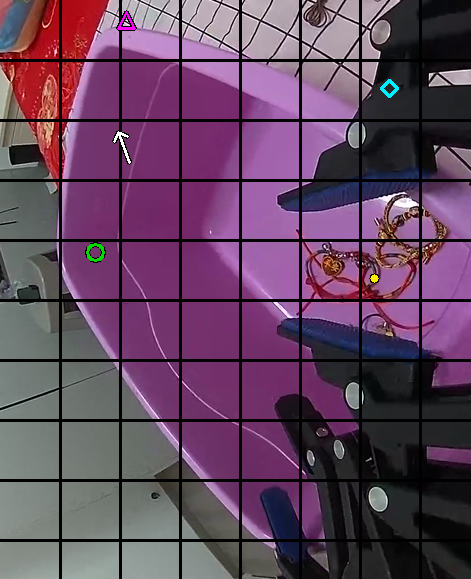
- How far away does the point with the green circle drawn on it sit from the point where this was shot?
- Approx. 13.4 in.
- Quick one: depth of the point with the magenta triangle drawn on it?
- Approx. 17.5 in.
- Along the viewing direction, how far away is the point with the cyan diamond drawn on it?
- Approx. 2.7 in.
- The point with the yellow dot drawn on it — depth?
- Approx. 11.6 in.
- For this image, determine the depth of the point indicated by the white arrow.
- Approx. 10.6 in.
